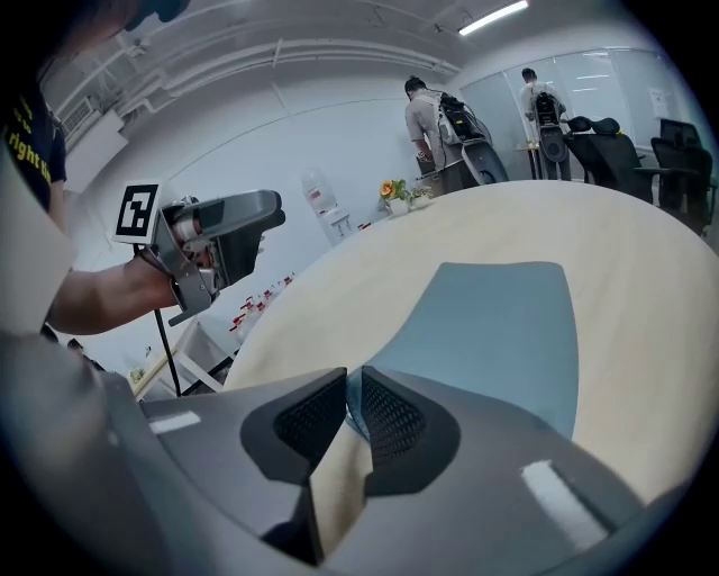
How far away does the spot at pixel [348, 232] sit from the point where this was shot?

181.8 cm

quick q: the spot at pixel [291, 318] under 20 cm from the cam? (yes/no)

no

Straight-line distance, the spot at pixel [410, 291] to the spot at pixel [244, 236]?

23.3 cm

